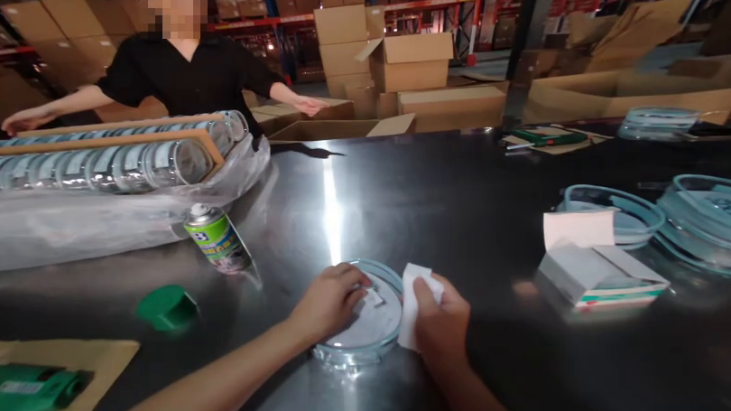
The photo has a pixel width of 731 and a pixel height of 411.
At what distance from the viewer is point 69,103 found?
82.4cm

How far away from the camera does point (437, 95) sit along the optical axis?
6.142 feet

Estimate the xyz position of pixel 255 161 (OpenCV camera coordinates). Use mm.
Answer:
(-333, -173, 814)

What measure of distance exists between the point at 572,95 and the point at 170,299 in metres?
1.85

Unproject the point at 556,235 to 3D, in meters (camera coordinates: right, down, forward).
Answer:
(0.288, 0.057, 0.478)

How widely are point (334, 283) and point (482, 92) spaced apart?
2.07 meters

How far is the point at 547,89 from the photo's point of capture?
154.1cm

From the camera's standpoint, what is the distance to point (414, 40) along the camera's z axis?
1823mm

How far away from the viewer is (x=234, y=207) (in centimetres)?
73.0

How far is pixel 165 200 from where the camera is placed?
1.816 ft

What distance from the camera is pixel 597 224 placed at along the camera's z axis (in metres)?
0.48

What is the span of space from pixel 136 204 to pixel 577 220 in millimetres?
785

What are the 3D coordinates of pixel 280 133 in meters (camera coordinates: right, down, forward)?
(-0.699, -0.780, 2.191)

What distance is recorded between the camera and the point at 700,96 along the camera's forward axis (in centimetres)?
126.0

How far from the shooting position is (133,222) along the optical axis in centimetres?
52.9

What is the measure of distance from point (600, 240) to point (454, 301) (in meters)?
0.30
